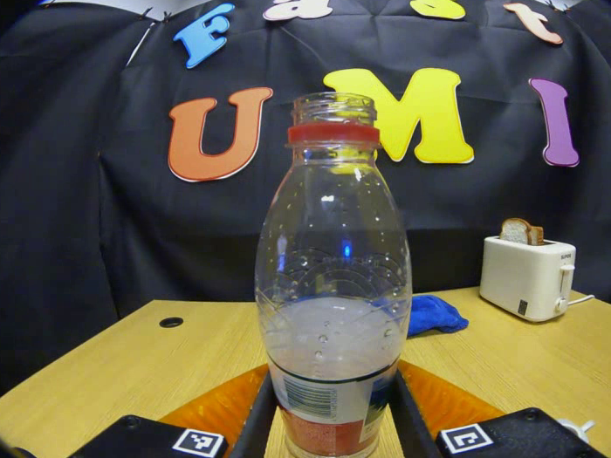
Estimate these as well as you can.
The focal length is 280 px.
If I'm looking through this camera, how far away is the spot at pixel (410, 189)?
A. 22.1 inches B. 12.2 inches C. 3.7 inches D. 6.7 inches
A
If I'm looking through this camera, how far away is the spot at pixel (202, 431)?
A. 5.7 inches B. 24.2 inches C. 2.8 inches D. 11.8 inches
C
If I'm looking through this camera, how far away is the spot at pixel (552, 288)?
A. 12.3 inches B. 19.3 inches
A
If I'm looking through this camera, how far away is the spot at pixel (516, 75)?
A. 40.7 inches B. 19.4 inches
B
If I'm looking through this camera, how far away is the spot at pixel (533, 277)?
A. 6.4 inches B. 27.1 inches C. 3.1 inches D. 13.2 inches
D
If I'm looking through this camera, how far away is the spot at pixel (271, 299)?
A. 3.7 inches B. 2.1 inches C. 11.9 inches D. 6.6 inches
A
